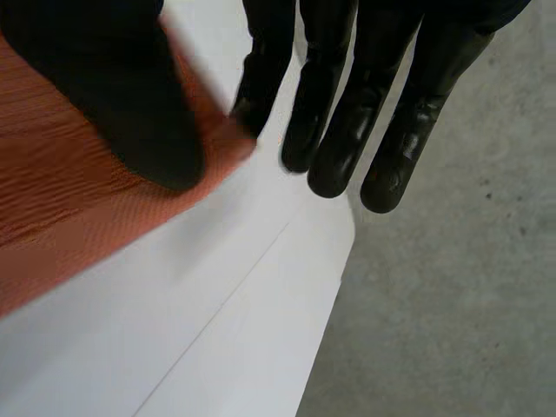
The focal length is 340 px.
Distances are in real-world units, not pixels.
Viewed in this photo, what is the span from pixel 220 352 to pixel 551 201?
1.706ft

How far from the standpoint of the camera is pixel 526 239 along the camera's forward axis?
519mm

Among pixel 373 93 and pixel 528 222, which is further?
pixel 528 222

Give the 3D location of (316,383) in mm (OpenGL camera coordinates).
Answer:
(98, -418, -801)

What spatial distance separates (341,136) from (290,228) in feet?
0.788

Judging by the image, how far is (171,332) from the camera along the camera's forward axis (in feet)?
0.631

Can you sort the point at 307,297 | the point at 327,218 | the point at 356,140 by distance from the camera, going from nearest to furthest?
the point at 356,140 → the point at 307,297 → the point at 327,218

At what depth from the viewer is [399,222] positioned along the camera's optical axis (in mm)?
584

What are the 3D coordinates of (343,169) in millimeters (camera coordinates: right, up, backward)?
(25, 13, -126)

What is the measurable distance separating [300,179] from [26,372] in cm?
32.7

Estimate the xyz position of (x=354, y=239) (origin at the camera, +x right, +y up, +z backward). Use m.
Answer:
(0.146, -0.061, -0.625)

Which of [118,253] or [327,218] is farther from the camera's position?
[327,218]

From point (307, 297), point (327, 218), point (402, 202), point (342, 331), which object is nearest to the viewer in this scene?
point (307, 297)

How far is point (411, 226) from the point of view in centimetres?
57.9

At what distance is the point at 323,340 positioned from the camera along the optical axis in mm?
744

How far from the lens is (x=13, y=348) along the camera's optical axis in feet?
0.418

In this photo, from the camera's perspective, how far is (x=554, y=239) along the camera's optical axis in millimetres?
505

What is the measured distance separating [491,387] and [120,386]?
28.47 inches

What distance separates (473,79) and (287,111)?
26.6cm

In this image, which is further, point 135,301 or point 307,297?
point 307,297

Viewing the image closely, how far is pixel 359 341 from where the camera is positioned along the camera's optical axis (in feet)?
2.330

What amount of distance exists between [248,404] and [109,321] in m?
0.126

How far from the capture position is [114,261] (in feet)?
0.565
